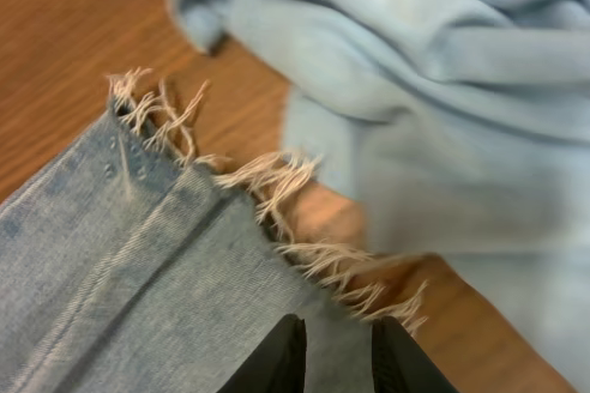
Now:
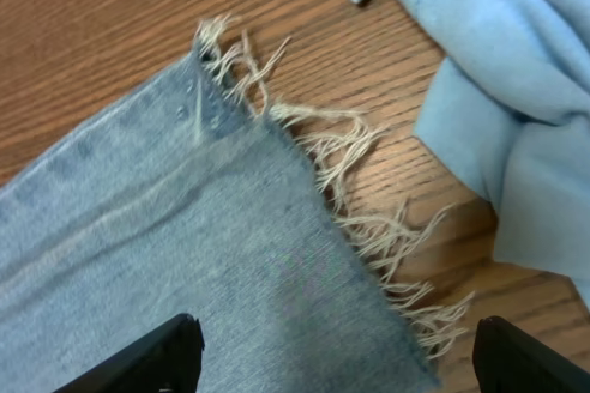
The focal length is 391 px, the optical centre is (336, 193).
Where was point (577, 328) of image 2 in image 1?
[460, 298]
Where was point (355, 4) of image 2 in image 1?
[205, 54]
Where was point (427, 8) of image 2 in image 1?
[262, 47]
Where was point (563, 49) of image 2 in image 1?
[380, 58]
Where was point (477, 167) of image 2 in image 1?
[342, 175]
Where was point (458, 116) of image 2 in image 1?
[312, 134]
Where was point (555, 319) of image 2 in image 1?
[440, 294]
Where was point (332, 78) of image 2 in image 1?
[201, 125]
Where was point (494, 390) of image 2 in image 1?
on the gripper
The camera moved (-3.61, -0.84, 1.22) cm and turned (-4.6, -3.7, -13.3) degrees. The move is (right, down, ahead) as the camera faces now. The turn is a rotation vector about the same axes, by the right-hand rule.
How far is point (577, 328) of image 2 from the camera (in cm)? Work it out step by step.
In image 1: (460, 298)
Lens distortion: small
Without the rotation = (460, 298) rotated by (4.6, 3.7, 13.3) degrees = (461, 295)
Parallax in x = 461 - 577 = -116 px
Pixels from centre = 461 - 336 = 125 px
Depth = (focal length × move right - pixels from centre × move ahead) / parallax = (391 × (-3.61) - 125 × 1.22) / (-116) = (-1411.51 - 152.5) / (-116) = -1564.01 / (-116) = 13.5 cm
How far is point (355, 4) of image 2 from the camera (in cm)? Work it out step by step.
In image 1: (205, 54)
Lens distortion: small
Without the rotation = (205, 54) rotated by (4.6, 3.7, 13.3) degrees = (268, -4)
Parallax in x = 268 - 355 = -87 px
Pixels from centre = 268 - 336 = -68 px
Depth = (focal length × move right - pixels from centre × move ahead) / parallax = (391 × (-3.61) - (-68) × 1.22) / (-87) = (-1411.51 - (-82.96)) / (-87) = -1328.55 / (-87) = 15.3 cm
